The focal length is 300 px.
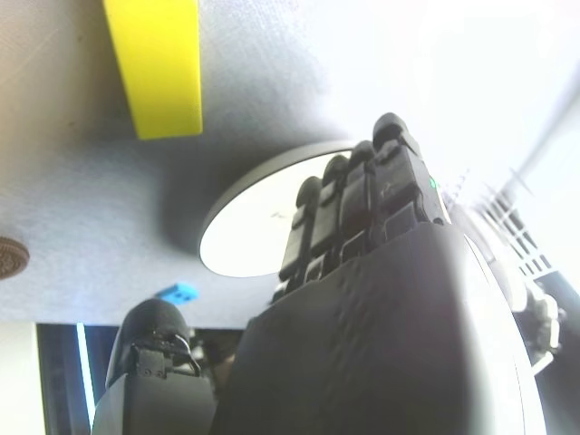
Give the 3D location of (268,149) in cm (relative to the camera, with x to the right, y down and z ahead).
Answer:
(-2.9, -5.6, 20.6)

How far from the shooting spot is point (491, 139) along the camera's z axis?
35.6 centimetres

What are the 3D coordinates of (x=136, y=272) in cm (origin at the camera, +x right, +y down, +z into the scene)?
(-15.3, 3.6, 26.3)

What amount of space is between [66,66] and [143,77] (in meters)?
0.028

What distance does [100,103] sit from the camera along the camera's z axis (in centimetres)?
12.8

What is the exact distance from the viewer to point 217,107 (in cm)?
15.9

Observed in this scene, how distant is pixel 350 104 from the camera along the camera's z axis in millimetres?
204

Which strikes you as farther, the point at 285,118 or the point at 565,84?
the point at 565,84

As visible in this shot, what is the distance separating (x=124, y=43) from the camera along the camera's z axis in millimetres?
101

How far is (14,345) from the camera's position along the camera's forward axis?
41.5cm

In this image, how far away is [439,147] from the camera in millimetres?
313

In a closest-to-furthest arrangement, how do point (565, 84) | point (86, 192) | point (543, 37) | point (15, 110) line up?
point (15, 110)
point (86, 192)
point (543, 37)
point (565, 84)

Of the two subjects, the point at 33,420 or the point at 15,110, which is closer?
the point at 15,110

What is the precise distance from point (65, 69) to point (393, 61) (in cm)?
17.2

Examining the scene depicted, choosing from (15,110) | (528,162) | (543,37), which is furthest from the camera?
(528,162)

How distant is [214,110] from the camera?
160 millimetres

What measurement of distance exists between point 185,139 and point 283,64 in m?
0.067

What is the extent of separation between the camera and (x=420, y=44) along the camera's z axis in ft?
0.616

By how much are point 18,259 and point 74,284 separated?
67 millimetres

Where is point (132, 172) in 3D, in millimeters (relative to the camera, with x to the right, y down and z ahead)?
(-101, -34, 169)

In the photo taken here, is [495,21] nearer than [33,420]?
Yes

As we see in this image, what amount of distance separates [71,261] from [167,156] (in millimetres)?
115

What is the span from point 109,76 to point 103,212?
0.311 ft
